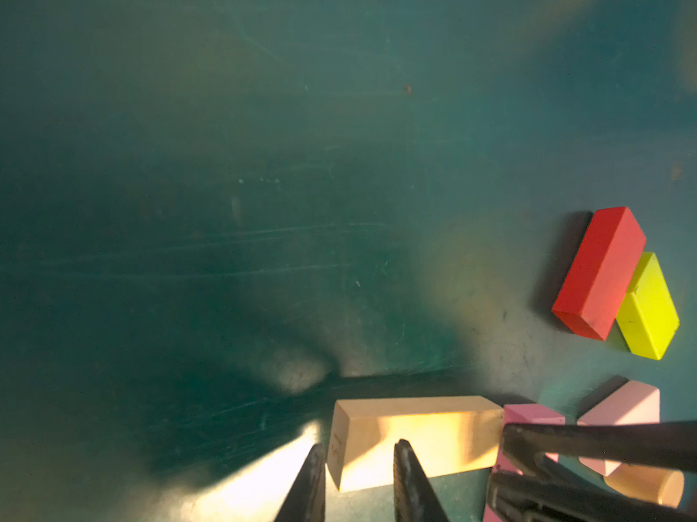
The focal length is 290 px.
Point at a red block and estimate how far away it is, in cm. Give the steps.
Pixel: (597, 279)
Edge pixels: (574, 259), (629, 282)
Apparent size = sqrt((629 - 574)^2 + (282 - 259)^2) = 60 px
True size: about 3.1 cm
Distance from the camera = focal length * true size / apparent size = 290 * 3.1 / 60 = 15.0 cm
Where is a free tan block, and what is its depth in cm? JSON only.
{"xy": [452, 428], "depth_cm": 11.3}
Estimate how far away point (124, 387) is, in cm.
8.3
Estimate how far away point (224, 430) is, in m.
0.095
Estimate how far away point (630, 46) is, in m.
0.163
